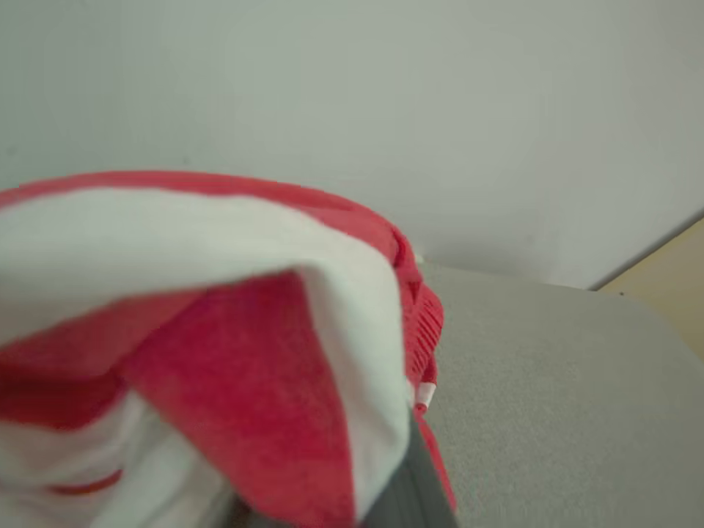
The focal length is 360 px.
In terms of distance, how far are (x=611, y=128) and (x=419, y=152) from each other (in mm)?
307

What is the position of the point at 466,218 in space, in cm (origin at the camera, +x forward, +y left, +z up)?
(64.3, -19.9, 8.1)

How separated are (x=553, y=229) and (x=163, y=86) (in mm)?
694

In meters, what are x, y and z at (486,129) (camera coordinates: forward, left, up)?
(0.513, -0.186, 0.186)

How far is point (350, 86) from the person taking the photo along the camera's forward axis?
430 mm

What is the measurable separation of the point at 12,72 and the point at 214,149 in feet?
0.647

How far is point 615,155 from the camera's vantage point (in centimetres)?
59.8

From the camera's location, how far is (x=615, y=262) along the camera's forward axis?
87.6 centimetres

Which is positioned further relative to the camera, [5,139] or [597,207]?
[597,207]

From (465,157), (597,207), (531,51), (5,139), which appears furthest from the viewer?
(597,207)

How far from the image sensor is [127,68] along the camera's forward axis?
0.361 metres

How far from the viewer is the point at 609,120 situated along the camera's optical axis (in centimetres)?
54.2

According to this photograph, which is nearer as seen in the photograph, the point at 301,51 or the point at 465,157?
the point at 301,51

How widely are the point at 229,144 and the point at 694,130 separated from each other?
733 millimetres

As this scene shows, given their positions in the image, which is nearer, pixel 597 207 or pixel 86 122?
pixel 86 122

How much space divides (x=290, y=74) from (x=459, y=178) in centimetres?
29.6

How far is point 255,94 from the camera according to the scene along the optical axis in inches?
16.19

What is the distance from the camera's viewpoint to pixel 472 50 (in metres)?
0.427

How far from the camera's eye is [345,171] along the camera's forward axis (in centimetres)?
51.7

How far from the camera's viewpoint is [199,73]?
1.251 ft

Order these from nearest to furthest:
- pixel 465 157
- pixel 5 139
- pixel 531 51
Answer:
pixel 5 139, pixel 531 51, pixel 465 157

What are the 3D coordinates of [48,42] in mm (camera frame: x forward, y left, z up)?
(328, 281, 205)

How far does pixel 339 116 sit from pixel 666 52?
0.442 meters
